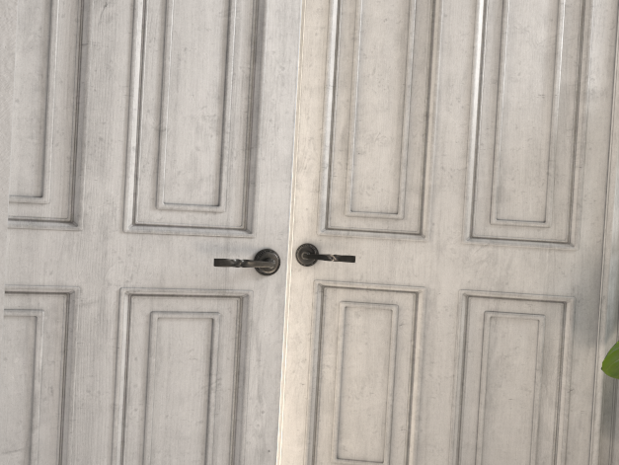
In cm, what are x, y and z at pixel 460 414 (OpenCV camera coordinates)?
(51, 62, 298)

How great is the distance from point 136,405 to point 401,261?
1007 mm

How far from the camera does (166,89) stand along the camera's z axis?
97.5 inches

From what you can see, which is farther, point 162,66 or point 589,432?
point 589,432

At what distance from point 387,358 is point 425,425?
0.26 m

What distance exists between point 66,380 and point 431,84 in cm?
151

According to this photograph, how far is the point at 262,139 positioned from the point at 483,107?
83 centimetres

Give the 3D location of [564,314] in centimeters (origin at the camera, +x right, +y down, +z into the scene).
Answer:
(85, 27, 293)

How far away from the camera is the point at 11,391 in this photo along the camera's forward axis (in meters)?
2.41

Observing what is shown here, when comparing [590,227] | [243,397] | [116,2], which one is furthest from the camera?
[590,227]

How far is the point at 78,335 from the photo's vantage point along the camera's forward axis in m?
2.43

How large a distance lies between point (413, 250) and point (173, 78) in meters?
1.01

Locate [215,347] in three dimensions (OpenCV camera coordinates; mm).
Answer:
(-273, 334, 2558)

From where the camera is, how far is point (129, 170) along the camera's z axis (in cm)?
244

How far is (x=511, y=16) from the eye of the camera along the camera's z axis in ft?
9.57

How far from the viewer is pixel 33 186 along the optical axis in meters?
2.40

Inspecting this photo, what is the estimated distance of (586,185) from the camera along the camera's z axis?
2.89 metres

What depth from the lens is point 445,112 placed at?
115 inches

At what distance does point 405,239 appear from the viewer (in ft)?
9.70

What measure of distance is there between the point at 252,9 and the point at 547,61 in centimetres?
103

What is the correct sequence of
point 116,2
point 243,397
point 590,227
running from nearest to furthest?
point 116,2
point 243,397
point 590,227

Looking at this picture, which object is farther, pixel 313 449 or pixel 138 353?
pixel 313 449

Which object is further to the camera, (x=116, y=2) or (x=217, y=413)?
(x=217, y=413)
